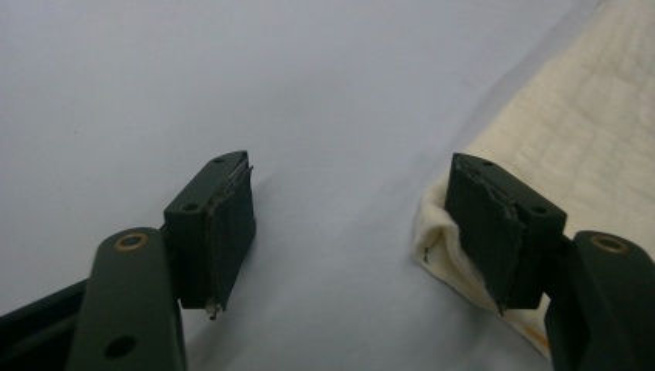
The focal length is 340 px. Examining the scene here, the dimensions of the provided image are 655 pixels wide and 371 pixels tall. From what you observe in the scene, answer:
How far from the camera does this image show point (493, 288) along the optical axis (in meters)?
0.08

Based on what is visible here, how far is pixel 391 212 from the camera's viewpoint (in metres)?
0.11

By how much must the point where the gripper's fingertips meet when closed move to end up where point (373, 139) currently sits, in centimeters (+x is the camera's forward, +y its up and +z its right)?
(1.0, 1.9, 0.7)

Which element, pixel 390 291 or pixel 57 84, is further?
pixel 57 84

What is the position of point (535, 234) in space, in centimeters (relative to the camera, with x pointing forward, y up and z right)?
(6.6, -1.0, 4.1)

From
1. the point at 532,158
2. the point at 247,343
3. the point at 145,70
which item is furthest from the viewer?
the point at 145,70

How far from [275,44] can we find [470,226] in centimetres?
10.8

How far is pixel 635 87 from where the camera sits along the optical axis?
0.14m

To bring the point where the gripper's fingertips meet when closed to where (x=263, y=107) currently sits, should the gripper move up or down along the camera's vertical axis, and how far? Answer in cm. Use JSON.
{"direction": "up", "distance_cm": 3.1}

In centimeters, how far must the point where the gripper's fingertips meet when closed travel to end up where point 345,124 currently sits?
2.8

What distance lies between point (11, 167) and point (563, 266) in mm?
157

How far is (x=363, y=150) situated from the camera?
12.0 cm

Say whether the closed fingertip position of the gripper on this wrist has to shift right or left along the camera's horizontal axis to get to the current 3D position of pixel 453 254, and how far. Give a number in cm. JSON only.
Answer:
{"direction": "right", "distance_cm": 2.4}

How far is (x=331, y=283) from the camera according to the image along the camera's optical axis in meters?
0.10

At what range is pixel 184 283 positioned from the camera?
69 mm

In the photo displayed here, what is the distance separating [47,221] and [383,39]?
0.14m

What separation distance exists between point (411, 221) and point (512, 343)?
4.2cm

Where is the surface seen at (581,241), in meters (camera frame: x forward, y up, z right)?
(0.063, -0.011, 0.048)

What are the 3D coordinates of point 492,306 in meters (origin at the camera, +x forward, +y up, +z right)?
(0.091, -0.033, 0.045)

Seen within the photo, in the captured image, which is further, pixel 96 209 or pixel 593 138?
pixel 593 138

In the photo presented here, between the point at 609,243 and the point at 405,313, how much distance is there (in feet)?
0.17

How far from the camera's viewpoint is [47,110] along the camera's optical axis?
12.1 cm

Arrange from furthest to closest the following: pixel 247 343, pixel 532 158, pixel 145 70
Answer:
pixel 145 70 → pixel 532 158 → pixel 247 343

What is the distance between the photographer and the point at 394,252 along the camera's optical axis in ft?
0.34

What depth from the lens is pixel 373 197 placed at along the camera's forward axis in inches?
4.38

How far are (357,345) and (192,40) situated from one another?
0.13 meters
